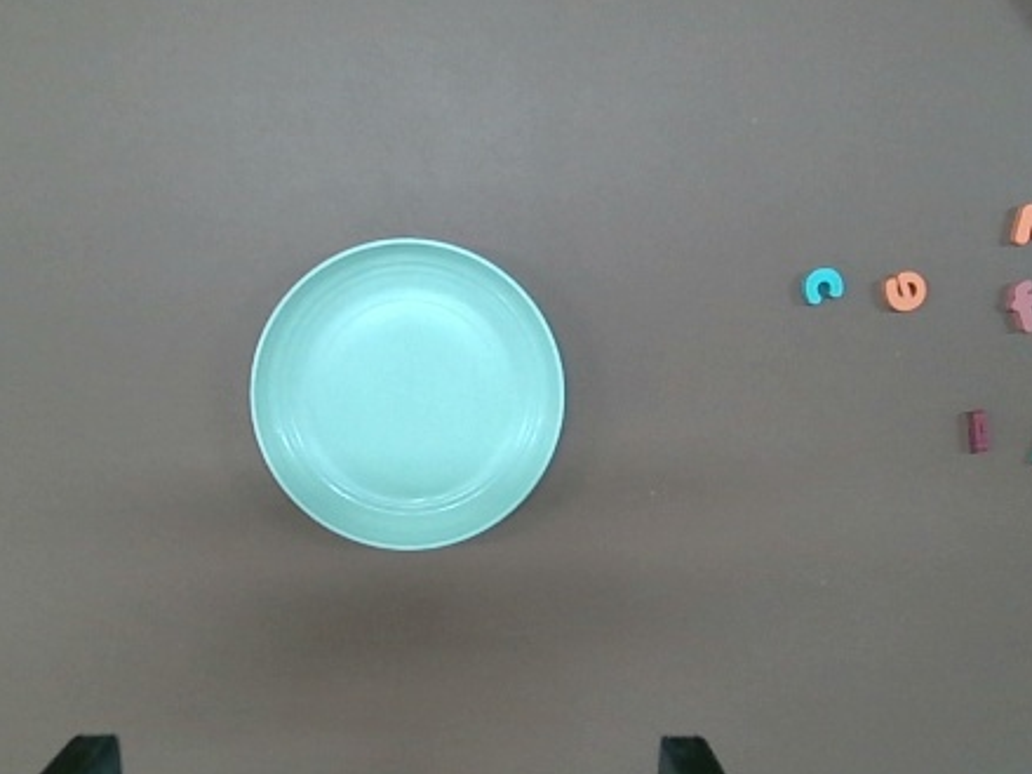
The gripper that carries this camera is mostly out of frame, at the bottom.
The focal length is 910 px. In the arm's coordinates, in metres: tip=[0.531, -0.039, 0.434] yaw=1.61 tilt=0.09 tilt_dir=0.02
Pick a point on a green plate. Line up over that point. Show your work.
Green plate: at (407, 365)
Where the gripper would land: (434, 386)
Gap right in the picture ~ -0.016 m
Gap up in the picture ~ 0.014 m
Picture right, in the arm's axes = (cos(yaw), sin(yaw)) = (cos(1.61), sin(1.61)) = (-0.039, 0.999)
Picture up, in the arm's axes = (-sin(yaw), cos(yaw)) = (-0.999, -0.039)
Move = gap right * picture right + gap up * picture up = -0.016 * (-0.039, 0.999) + 0.014 * (-0.999, -0.039) = (-0.013, -0.017) m
Goal = tip + move = (0.531, -0.039) + (-0.013, -0.017) = (0.518, -0.056) m
Distance to move = sqrt((-0.013)**2 + (-0.017)**2) = 0.021 m
Lined up to begin with (within 0.02 m)? 0.021 >= 0.02, so no
